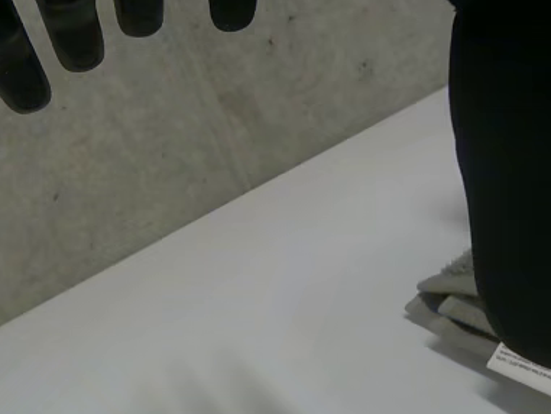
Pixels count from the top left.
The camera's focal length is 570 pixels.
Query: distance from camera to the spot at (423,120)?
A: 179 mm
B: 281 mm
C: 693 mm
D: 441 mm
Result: C
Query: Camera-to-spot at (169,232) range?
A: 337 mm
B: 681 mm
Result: B
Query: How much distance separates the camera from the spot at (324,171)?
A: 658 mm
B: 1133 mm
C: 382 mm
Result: A
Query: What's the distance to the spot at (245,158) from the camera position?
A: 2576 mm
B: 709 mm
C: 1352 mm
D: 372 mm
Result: B
